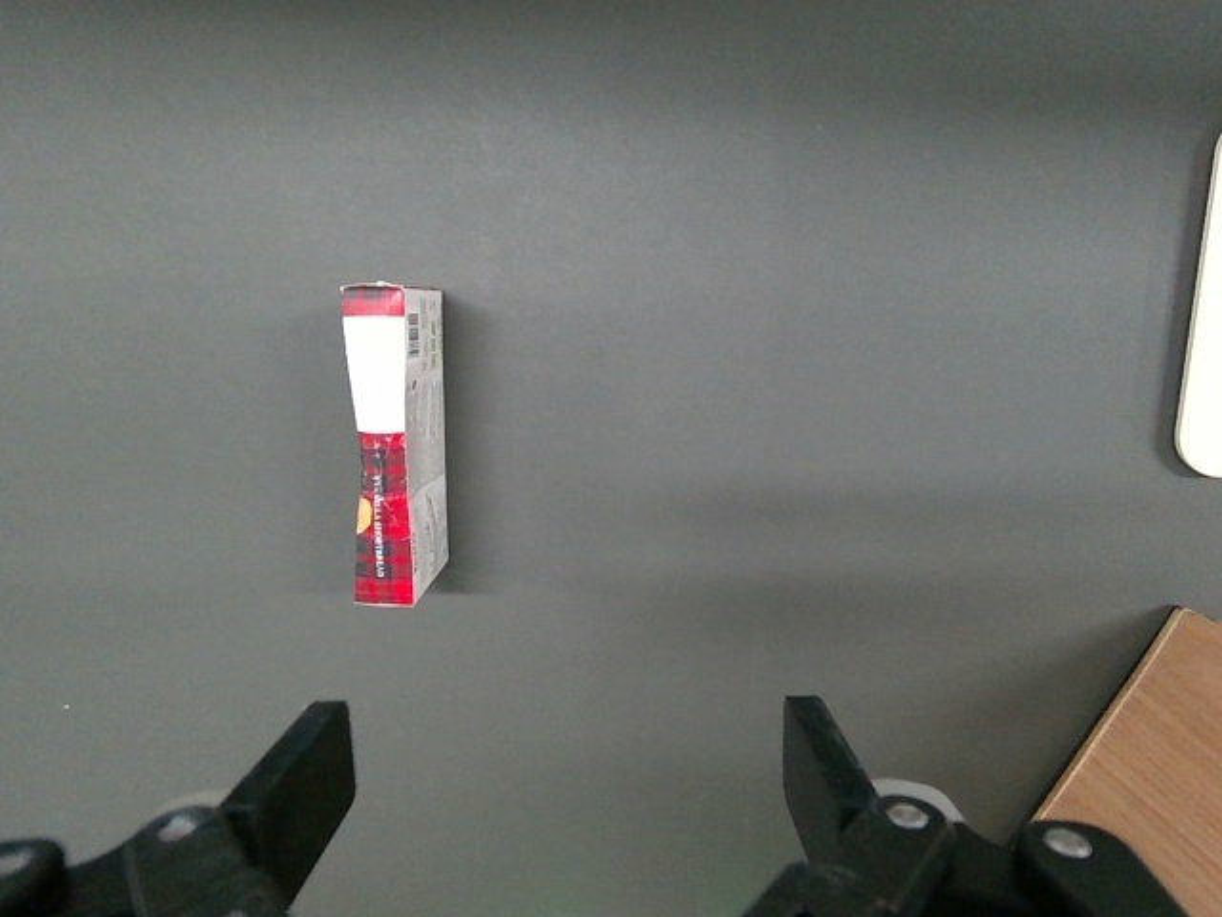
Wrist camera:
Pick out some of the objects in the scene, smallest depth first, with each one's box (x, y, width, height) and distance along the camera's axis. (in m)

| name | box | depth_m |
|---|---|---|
| red and white box | [342, 283, 107, 325] | 0.443 |
| brown wooden board | [1035, 608, 187, 309] | 0.540 |

